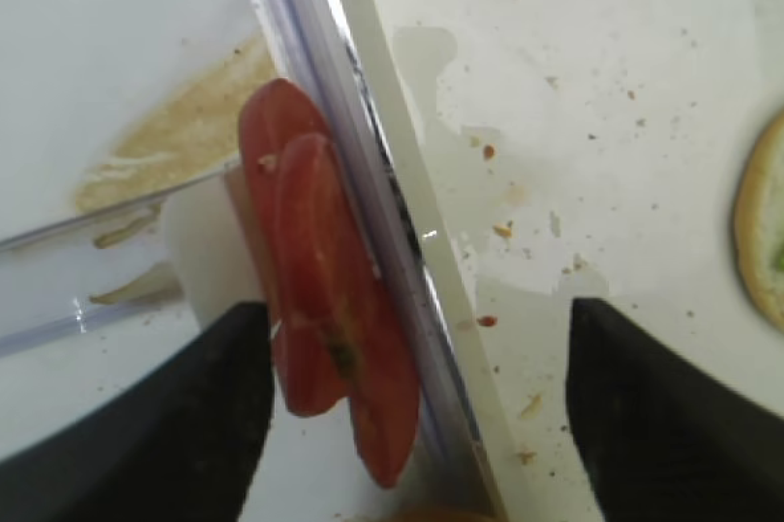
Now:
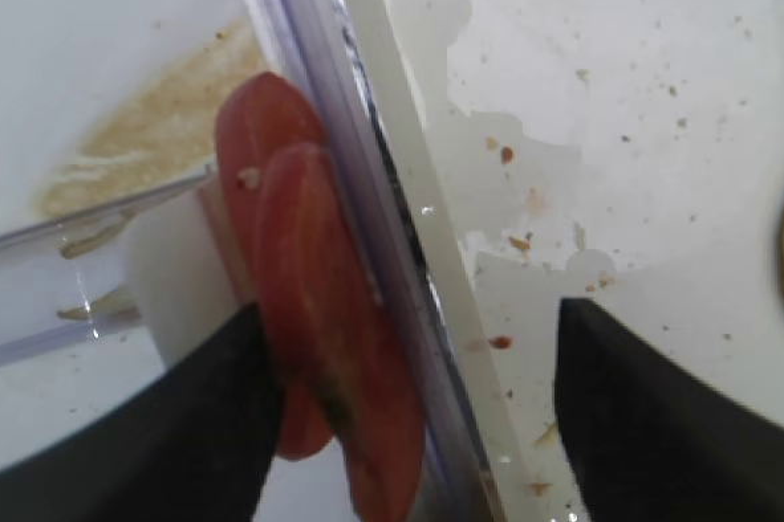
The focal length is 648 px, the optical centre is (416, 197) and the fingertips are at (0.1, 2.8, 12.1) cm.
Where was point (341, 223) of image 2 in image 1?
[345, 204]
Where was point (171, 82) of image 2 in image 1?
[194, 91]
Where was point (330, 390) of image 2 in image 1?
[338, 336]
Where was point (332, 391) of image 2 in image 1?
[339, 338]
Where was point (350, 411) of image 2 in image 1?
[354, 358]
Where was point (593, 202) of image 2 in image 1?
[566, 192]
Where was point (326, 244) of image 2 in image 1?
[334, 216]
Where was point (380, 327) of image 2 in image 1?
[378, 297]
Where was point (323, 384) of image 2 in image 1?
[332, 330]
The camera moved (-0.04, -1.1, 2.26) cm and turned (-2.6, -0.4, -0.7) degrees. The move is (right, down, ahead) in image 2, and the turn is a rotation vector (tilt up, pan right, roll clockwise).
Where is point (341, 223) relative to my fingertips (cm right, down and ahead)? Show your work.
Same point in image 1: (345, 204)
Lens distortion: small
With the camera's turn undone = (345, 204) rotated by (2.6, 0.4, 0.7) degrees = (350, 174)
Shift in y = 174 - 223 = -49 px
Pixels from centre = 174 - 197 = -23 px
Depth = (focal length * move down - pixels from centre * move ahead) / shift = (648 * (-1.1) - (-23) * 2.26) / (-49) = (-712.8 - (-51.98)) / (-49) = -660.82 / (-49) = 13.5 cm
Right of the camera = (x - centre x) * depth / focal length = (341 - 416) * 13.5 / 648 = -1.6 cm
Down from the camera = (y - centre y) * depth / focal length = (223 - 197) * 13.5 / 648 = 0.5 cm
From the fingertips = (right, down, depth) - fingertips = (-1.6, 0.5, 13.5) - (0.1, 2.8, 12.1) = (-1.7, -2.3, 1.4) cm
Between the fingers? no
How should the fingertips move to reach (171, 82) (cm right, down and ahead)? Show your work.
Same point in image 1: (194, 91)
Lens distortion: small
With the camera's turn undone = (194, 91) rotated by (2.6, 0.4, 0.7) degrees = (199, 58)
Shift in x = 199 - 171 = 28 px
Pixels from centre = 199 - 416 = -217 px
Depth = (focal length * move right - pixels from centre * move ahead) / shift = (648 * (-0.04) - (-217) * 2.26) / 28 = (-25.92 - (-490.42)) / 28 = 464.5 / 28 = 16.6 cm
Right of the camera = (x - centre x) * depth / focal length = (171 - 416) * 16.6 / 648 = -6.3 cm
Down from the camera = (y - centre y) * depth / focal length = (82 - 197) * 16.6 / 648 = -2.9 cm
From the fingertips = (right, down, depth) - fingertips = (-6.3, -2.9, 16.6) - (0.1, 2.8, 12.1) = (-6.4, -5.7, 4.5) cm
Between the fingers? no
